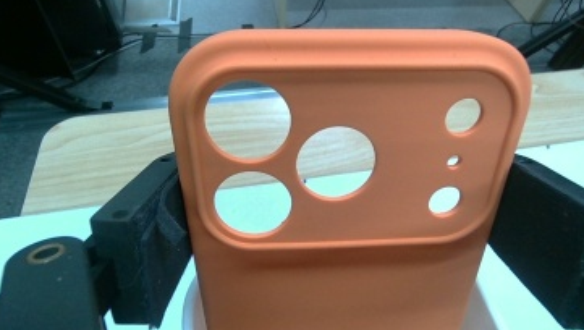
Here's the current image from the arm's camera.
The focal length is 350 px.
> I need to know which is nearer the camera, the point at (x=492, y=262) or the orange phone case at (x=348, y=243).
The orange phone case at (x=348, y=243).
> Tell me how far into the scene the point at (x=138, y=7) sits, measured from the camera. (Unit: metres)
About 1.467 m.
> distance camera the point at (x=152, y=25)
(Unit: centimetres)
About 140.5 cm.
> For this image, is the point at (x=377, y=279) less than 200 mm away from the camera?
Yes.
